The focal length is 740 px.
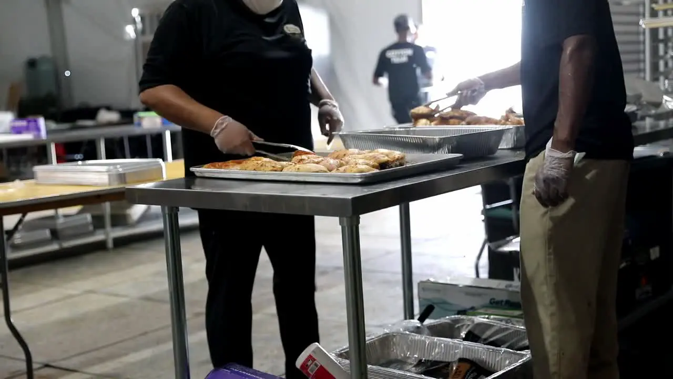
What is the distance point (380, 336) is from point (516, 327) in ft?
1.53

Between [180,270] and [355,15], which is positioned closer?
[180,270]

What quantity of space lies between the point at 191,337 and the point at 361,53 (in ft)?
23.8

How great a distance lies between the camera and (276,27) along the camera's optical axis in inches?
89.7

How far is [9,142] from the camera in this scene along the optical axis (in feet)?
18.0

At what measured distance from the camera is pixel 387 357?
2.48m

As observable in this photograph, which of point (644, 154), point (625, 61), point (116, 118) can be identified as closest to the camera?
point (644, 154)

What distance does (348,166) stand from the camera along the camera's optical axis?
1.82 m

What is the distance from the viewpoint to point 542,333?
6.57 feet

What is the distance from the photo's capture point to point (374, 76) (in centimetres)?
907

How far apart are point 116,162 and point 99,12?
6552 mm

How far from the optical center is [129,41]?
925 cm

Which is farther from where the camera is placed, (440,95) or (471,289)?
(440,95)

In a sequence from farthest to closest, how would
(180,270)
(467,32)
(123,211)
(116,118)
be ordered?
(467,32)
(116,118)
(123,211)
(180,270)

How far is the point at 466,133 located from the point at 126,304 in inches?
116

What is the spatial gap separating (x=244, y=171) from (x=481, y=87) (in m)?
1.10

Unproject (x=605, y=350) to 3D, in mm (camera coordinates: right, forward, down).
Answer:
(801, 2213, 480)

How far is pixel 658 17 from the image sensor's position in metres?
4.64

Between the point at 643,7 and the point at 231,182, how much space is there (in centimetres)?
416

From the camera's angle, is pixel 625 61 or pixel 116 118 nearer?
pixel 625 61

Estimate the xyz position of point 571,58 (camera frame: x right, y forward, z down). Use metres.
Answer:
(0.59, 1.88, -0.33)

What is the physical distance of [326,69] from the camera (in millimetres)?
10469

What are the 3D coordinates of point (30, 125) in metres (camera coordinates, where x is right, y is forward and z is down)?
(-2.46, 5.97, -0.51)
